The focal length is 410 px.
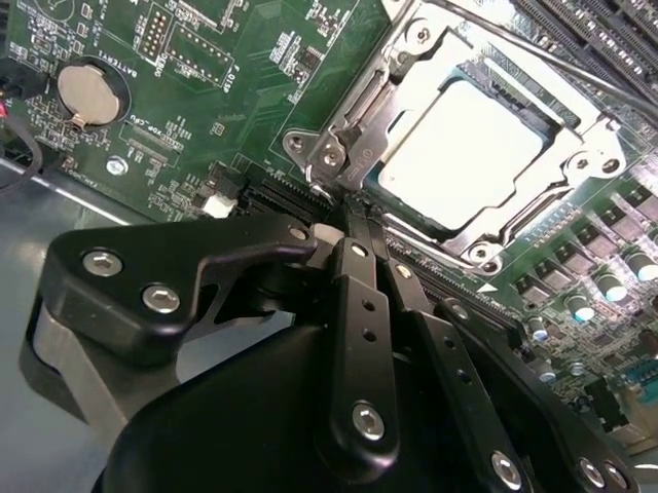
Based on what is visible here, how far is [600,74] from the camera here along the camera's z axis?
12.2 centimetres

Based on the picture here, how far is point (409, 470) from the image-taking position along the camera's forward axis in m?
0.065

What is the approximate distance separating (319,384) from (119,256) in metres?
0.043

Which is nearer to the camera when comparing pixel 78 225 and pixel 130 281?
pixel 130 281

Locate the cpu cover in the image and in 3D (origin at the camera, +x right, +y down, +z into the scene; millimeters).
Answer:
[411,77], at (25, -50, 121)

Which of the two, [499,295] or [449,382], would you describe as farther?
[499,295]

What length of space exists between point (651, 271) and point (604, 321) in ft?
0.123

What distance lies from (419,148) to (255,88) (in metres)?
0.057

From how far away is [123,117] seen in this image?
14.2 cm

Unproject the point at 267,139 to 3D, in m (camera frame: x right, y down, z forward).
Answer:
(-0.021, -0.037, 0.143)

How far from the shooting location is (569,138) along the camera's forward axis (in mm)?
129

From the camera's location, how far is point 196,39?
126 mm

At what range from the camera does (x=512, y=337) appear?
18.2 centimetres

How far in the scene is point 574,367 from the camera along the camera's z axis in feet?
0.653

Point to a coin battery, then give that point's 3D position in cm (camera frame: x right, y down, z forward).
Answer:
[89,89], at (-7.7, -5.1, 13.2)

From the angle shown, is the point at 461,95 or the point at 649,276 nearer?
the point at 461,95

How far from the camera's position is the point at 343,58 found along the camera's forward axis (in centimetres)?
12.6

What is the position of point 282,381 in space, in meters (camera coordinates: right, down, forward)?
(-0.008, 0.024, 0.071)

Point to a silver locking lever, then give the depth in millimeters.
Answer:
[343,118], 131 millimeters

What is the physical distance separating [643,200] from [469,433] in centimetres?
12.4
